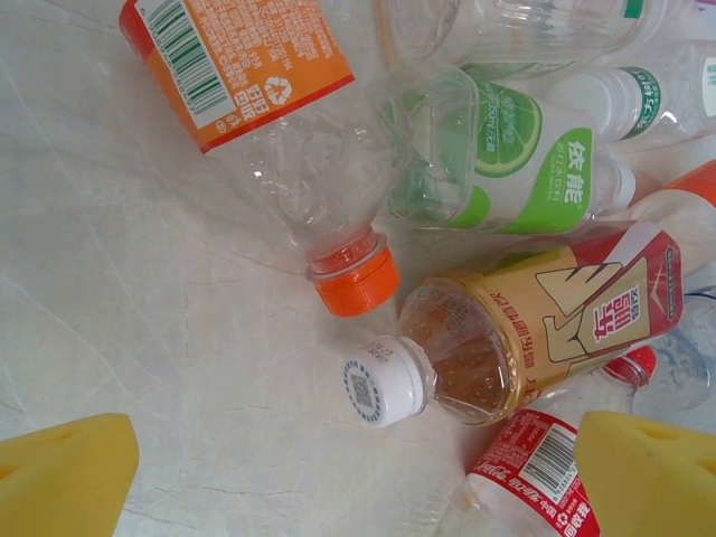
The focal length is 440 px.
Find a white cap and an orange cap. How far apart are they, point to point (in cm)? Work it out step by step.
White cap: pixel (382, 377), depth ≈ 15.3 cm
Orange cap: pixel (356, 291), depth ≈ 15.1 cm
Gap in the image plane ≈ 3.1 cm
Depth gap = 15.3 - 15.1 = 0.2 cm
Distance = √(gap in the image plane² + depth gap²) = √(3.1² + 0.2²) = 3.1 cm
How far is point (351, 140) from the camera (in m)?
0.13
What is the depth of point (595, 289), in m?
0.18
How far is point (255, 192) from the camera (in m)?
0.12
